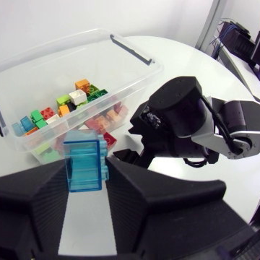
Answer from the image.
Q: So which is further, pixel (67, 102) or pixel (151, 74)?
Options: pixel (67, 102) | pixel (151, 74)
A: pixel (67, 102)
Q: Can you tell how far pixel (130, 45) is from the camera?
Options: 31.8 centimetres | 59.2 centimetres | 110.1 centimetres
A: 31.8 centimetres
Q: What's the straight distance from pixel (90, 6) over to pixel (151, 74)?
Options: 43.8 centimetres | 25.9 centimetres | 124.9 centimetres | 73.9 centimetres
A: 43.8 centimetres
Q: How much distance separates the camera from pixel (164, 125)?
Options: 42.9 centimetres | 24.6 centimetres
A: 24.6 centimetres
